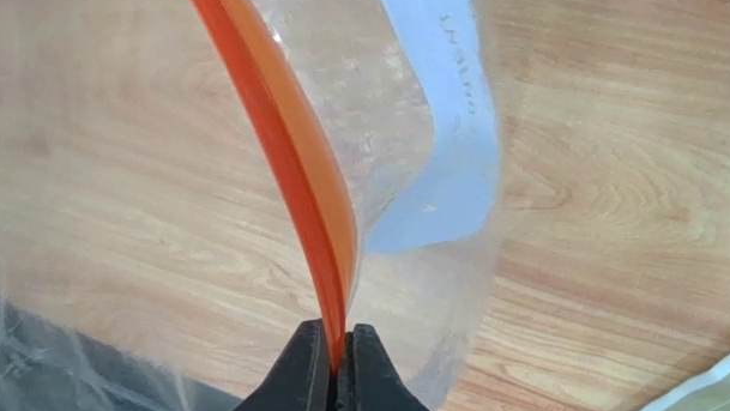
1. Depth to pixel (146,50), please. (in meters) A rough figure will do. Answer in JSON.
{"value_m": 0.42}
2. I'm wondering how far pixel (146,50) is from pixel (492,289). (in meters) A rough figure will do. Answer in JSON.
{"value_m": 0.22}
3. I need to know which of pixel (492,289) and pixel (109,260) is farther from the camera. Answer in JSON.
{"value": "pixel (109,260)"}
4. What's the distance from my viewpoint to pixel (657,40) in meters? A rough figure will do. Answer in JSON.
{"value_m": 0.33}
